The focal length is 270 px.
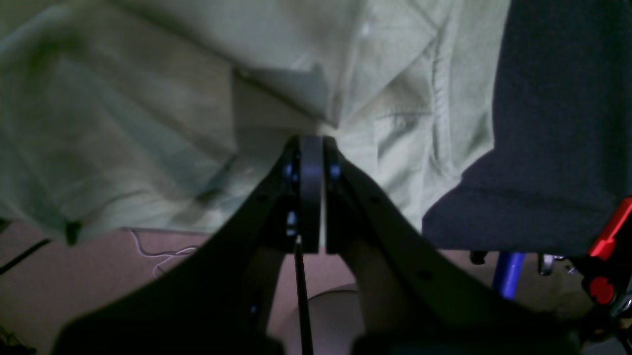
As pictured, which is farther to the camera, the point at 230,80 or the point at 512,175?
the point at 512,175

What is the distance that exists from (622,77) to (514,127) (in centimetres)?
5.9

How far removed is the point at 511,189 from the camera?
0.551 feet

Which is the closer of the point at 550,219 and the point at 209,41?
the point at 209,41

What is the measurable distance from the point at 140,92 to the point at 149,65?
0.039 ft

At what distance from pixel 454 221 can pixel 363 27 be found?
0.437 feet

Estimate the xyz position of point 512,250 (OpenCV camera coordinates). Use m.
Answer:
(0.147, 0.054, 0.201)

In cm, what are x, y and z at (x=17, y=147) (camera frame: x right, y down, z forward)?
(-12.7, -1.3, 11.2)

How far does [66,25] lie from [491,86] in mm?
172

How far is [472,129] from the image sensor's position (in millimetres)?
135

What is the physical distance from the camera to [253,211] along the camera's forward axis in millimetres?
76

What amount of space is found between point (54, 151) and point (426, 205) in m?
0.185

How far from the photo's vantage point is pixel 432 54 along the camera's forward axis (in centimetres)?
11.7

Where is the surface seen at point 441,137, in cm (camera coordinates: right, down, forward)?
(6.3, -2.1, 13.7)

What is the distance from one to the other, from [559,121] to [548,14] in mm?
60

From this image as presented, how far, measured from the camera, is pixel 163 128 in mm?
116

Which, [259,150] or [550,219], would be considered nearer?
[259,150]

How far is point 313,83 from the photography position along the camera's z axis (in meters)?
0.115

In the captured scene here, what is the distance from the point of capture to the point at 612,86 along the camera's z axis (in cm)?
14.0

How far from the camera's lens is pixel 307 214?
0.302 feet

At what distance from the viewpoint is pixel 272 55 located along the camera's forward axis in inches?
4.22
